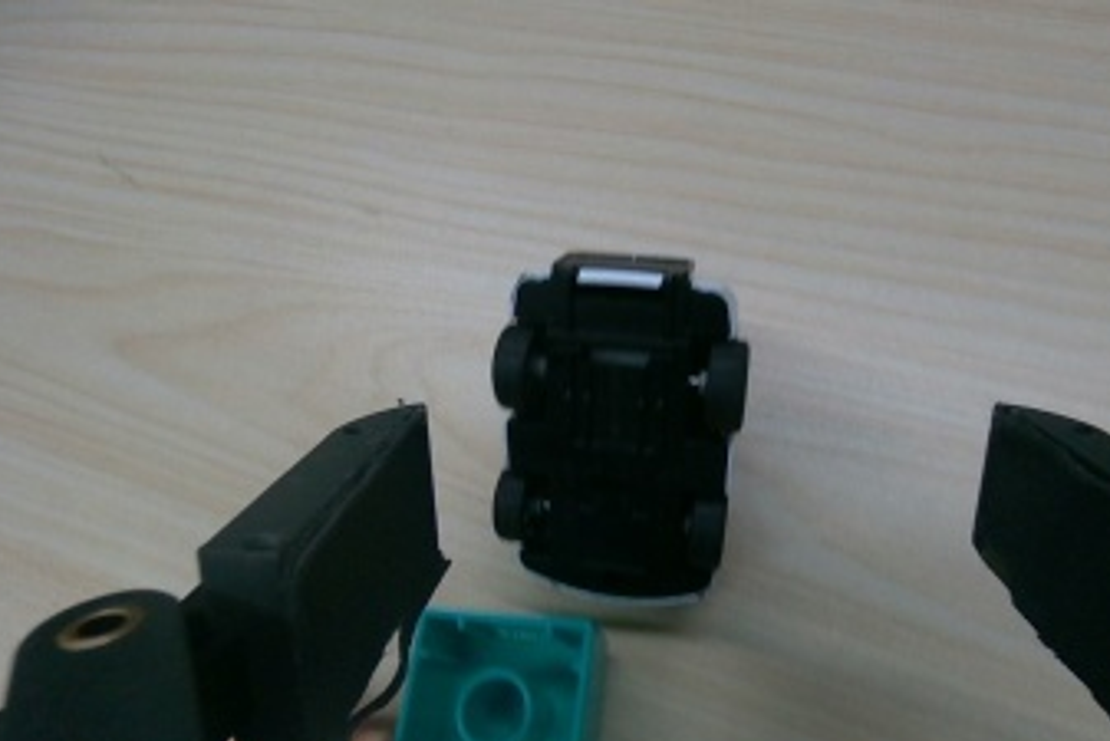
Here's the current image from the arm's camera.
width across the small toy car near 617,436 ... 4.1 cm
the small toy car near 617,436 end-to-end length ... 6.5 cm
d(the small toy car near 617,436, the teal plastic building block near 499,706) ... 5.2 cm
